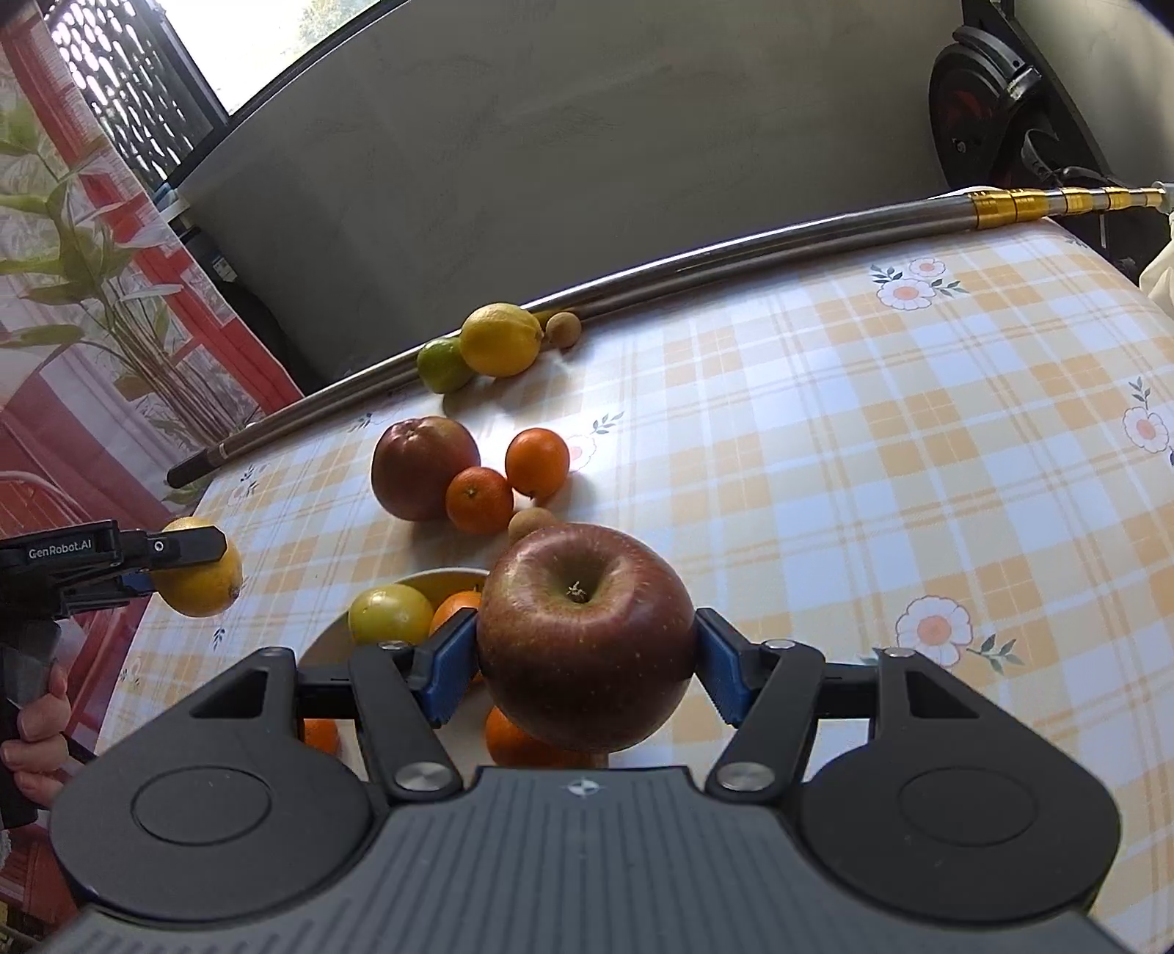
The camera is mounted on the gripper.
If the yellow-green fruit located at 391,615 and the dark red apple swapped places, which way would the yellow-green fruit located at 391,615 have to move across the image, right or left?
right
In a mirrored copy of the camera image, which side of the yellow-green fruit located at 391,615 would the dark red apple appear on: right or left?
left
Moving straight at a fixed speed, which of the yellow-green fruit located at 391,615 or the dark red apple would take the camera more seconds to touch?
the yellow-green fruit
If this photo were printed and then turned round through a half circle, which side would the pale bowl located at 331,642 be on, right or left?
right
